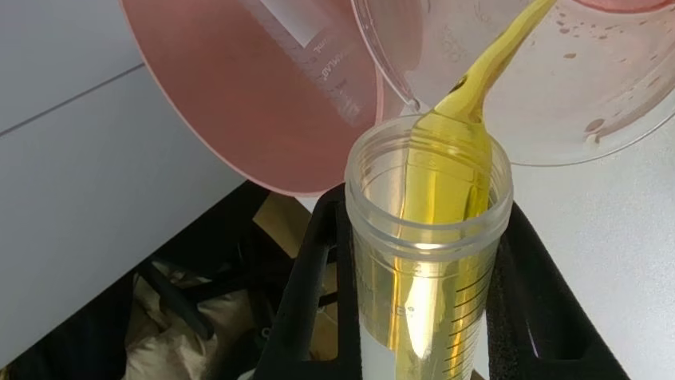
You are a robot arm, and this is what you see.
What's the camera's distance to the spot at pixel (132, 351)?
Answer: About 93.7 centimeters
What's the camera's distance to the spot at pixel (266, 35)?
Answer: About 28.9 centimeters
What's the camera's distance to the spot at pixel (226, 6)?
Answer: About 27.9 centimeters
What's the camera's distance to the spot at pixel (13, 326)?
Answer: About 57.5 centimeters
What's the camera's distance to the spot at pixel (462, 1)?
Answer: About 23.0 centimeters
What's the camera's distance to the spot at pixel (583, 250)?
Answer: About 25.7 centimeters
